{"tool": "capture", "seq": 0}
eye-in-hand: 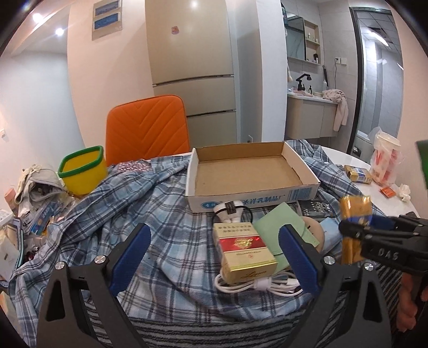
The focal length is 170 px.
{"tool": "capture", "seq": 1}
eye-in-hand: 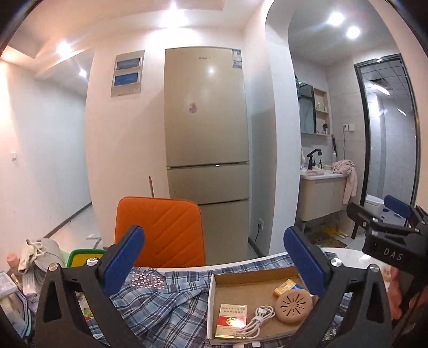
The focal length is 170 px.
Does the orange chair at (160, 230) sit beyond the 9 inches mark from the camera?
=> Yes.
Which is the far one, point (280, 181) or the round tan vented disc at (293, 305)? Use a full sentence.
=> Given point (280, 181) and the round tan vented disc at (293, 305), the farther one from the lens is point (280, 181).
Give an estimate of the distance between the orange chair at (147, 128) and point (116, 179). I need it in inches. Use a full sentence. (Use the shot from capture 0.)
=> Between the orange chair at (147, 128) and point (116, 179), the distance is 10.5 inches.
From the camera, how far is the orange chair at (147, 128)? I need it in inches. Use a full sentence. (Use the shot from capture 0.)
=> The orange chair at (147, 128) appears at a camera distance of 20.9 inches.
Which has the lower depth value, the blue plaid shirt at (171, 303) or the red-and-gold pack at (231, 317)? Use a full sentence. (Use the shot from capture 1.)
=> Of the two, the blue plaid shirt at (171, 303) and the red-and-gold pack at (231, 317), the one nearest the camera is the red-and-gold pack.
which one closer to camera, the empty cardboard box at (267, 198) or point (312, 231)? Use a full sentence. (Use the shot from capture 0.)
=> Depth-wise, of the empty cardboard box at (267, 198) and point (312, 231), the nearer is point (312, 231).
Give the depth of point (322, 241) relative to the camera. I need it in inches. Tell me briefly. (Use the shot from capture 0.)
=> The scene depth at point (322, 241) is 6.3 inches.
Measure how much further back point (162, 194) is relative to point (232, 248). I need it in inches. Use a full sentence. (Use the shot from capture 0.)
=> Point (162, 194) sits deeper in the scene than point (232, 248), by 6.0 inches.
